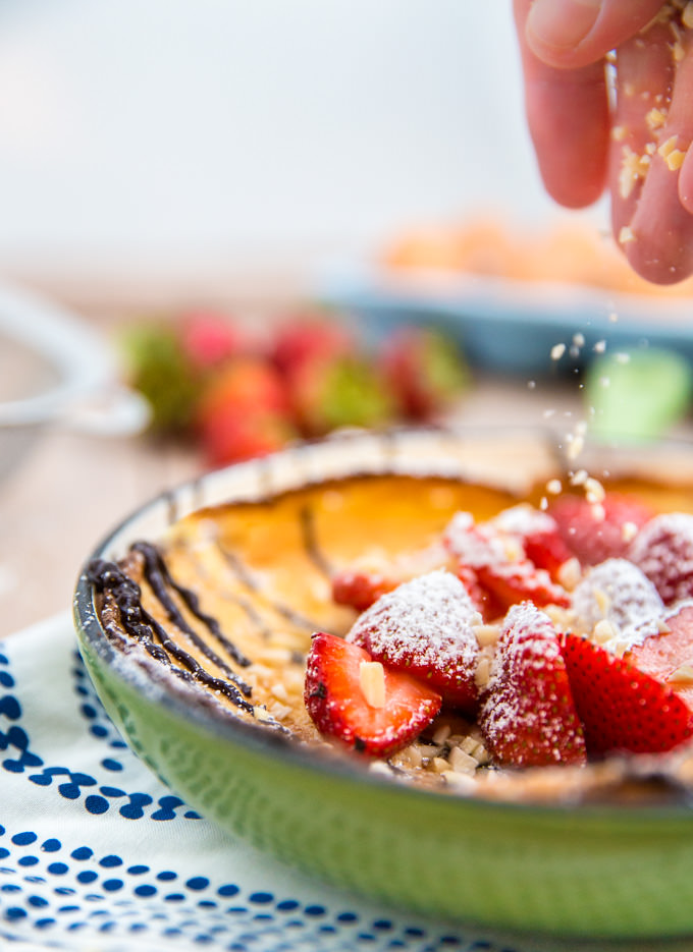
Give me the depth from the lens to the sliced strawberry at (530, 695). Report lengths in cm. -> Around 30.2 cm.
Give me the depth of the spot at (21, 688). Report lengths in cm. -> Around 35.2 cm.
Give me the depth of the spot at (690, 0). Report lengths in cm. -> Around 31.9 cm.
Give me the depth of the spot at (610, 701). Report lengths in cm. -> Around 30.6 cm.
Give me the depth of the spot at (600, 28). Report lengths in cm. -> Around 31.5 cm.
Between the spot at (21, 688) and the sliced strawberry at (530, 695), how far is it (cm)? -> Just about 12.2 cm.
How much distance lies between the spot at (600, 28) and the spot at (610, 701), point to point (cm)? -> 13.8 cm
